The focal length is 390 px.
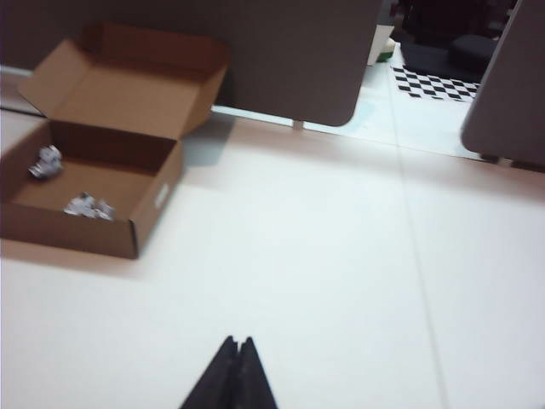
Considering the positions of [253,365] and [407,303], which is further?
[407,303]

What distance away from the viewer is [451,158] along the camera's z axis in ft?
2.479

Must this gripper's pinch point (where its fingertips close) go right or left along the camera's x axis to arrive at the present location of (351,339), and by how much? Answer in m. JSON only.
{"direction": "right", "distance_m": 0.088}

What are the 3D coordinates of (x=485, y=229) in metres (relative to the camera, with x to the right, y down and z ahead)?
(0.316, 0.040, 0.590)

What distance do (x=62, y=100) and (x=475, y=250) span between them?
2.182ft

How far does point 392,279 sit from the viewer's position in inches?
19.29

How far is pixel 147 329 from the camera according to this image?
15.66 inches

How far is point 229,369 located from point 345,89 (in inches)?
27.09

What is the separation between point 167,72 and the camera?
2.300ft

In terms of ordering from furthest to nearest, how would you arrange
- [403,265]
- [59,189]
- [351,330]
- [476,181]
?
[476,181] → [59,189] → [403,265] → [351,330]

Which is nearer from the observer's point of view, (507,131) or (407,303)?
(407,303)

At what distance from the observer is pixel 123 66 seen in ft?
2.296

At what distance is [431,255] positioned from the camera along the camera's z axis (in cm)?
53.2

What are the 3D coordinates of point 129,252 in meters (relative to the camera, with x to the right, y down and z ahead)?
(-0.175, 0.059, 0.461)

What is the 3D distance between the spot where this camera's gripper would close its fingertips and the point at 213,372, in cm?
1.4

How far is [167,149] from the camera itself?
23.12 inches

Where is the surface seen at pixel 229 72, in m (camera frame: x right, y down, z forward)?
(-0.089, -0.244, 0.725)

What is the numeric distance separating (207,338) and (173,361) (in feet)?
0.129

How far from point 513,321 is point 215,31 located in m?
0.627

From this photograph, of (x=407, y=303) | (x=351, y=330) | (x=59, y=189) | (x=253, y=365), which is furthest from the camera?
(x=59, y=189)

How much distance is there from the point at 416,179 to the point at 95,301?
535 mm

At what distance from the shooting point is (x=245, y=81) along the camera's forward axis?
2.396ft

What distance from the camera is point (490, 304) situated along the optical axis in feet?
1.553

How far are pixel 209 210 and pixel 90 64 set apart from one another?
14.58 inches

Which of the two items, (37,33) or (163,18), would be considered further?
(37,33)

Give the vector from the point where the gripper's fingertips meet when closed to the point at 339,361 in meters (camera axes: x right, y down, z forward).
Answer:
(0.072, 0.123, 0.297)

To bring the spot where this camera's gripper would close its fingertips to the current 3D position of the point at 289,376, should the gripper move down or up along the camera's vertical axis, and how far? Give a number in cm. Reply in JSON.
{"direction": "down", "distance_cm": 12.9}
